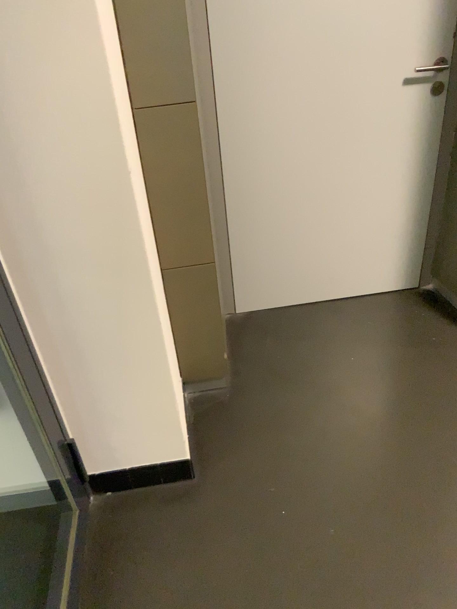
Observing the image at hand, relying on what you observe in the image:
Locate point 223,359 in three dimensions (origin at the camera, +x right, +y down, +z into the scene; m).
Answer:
(-0.01, 0.24, 2.00)

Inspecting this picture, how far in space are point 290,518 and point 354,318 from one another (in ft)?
3.46

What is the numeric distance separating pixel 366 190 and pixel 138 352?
50.5 inches

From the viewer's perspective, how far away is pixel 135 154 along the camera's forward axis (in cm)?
118

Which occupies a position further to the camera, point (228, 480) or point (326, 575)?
point (228, 480)

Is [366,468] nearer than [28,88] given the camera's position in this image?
No

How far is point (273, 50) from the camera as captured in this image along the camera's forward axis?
5.90ft

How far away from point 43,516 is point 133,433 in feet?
1.42

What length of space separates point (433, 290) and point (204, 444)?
1.26 m

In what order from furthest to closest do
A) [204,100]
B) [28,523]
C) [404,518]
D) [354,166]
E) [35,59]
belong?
[354,166]
[204,100]
[28,523]
[404,518]
[35,59]

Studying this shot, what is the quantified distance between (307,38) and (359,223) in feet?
2.61

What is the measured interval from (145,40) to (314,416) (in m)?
1.33

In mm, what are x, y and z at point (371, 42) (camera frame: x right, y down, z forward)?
(518, -920, 1832)

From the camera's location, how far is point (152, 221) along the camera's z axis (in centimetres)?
158

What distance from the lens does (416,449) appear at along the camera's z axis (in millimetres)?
1682

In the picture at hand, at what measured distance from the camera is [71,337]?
1.33m

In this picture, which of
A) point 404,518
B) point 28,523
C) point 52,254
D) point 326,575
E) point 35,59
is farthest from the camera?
point 28,523

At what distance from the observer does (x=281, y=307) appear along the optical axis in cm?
242

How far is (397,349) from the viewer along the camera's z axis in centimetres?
211

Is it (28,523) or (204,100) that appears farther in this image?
(204,100)

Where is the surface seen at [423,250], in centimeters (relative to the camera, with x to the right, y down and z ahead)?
(90, -22, 234)

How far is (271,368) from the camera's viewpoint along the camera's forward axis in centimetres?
209

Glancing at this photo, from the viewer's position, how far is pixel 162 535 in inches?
59.6
